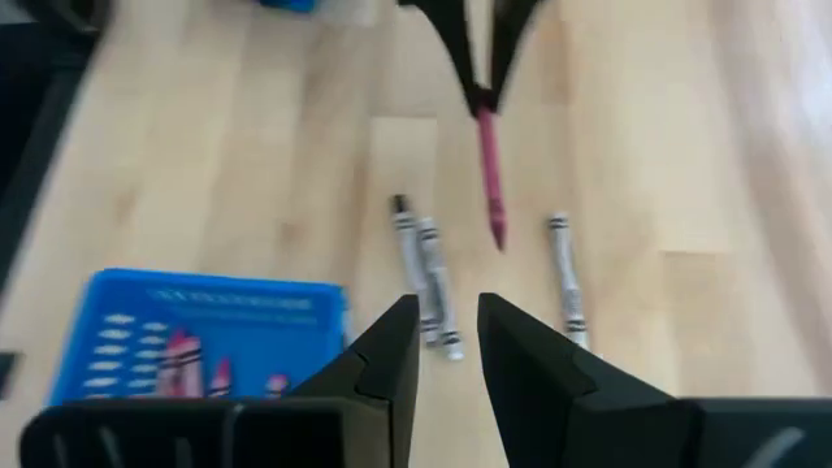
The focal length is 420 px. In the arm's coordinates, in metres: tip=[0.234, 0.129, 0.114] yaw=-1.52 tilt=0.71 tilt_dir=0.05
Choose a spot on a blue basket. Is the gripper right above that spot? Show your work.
Blue basket: pixel (264, 324)
Spot straight below the gripper: (433, 351)
Offset right in the picture ≈ -0.091 m
Offset up in the picture ≈ 0.014 m
Picture right, in the arm's axes = (cos(yaw), sin(yaw)) = (cos(-1.52), sin(-1.52)) = (0.051, -0.999)
Picture up, in the arm's axes = (-sin(yaw), cos(yaw)) = (0.999, 0.051)
Move = offset right × picture right + offset up × picture up = -0.091 × (0.051, -0.999) + 0.014 × (0.999, 0.051) = (0.009, 0.092) m
Target = tip + move = (0.234, 0.129) + (0.009, 0.092) = (0.243, 0.221) m
Length of the move = √(0.009² + 0.092²) = 0.092 m
Lined up (within 0.02 m)? 0.092 ≥ 0.02, so no
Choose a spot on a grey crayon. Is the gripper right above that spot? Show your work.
Grey crayon: pixel (429, 233)
Spot straight below the gripper: (433, 351)
Offset right in the picture ≈ -0.002 m
Offset up in the picture ≈ 0.067 m
Picture right, in the arm's axes = (cos(yaw), sin(yaw)) = (cos(-1.52), sin(-1.52)) = (0.051, -0.999)
Picture up, in the arm's axes = (-sin(yaw), cos(yaw)) = (0.999, 0.051)
Move = offset right × picture right + offset up × picture up = -0.002 × (0.051, -0.999) + 0.067 × (0.999, 0.051) = (0.067, 0.005) m
Target = tip + move = (0.234, 0.129) + (0.067, 0.005) = (0.301, 0.134) m
Length of the move = √(0.067² + 0.005²) = 0.067 m
Lined up (within 0.02 m)? 0.067 ≥ 0.02, so no
